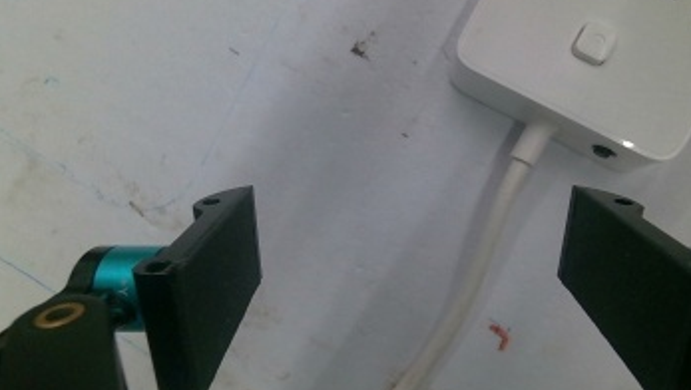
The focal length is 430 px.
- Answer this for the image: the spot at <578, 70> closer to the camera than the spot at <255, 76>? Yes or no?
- yes
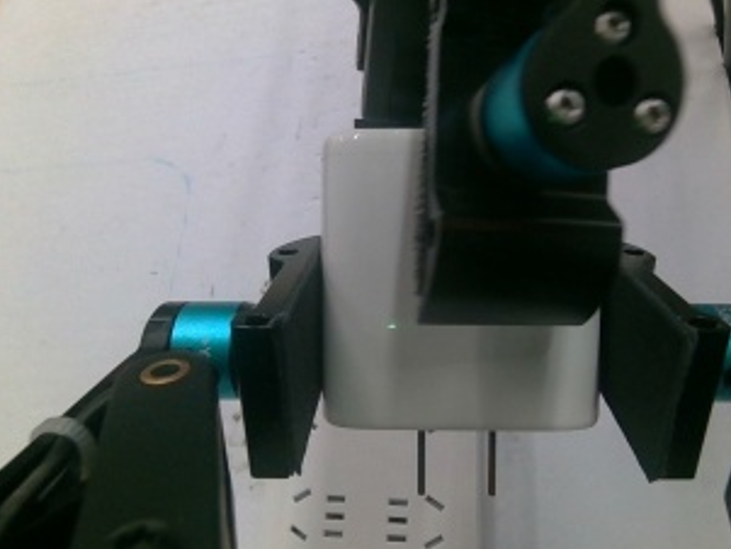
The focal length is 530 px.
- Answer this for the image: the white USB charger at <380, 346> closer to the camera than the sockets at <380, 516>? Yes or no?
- yes
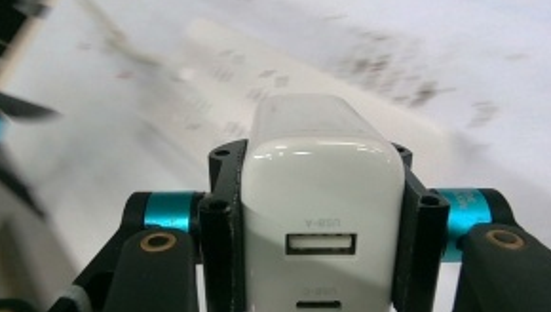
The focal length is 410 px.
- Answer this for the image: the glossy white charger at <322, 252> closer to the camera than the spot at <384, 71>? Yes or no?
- yes
